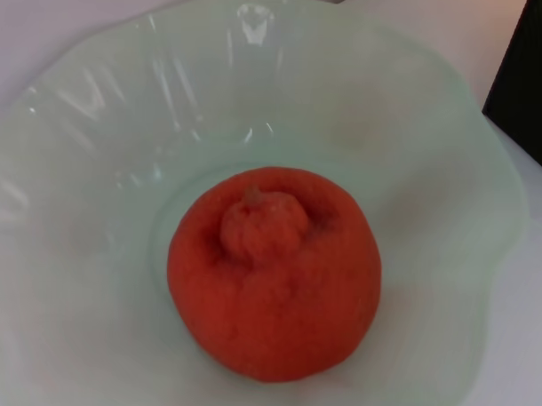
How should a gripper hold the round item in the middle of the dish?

Gently, around its sides

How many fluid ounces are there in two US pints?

There are 32 US fluid ounces in two US pints.

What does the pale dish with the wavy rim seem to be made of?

It seems to be made of glossy, slightly translucent glass or plastic.

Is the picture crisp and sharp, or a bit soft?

A bit soft

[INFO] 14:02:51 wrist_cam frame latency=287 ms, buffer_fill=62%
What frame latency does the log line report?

The log line reports a frame latency of 287 ms.

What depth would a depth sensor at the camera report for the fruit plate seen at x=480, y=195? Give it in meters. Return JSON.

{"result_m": 0.214}

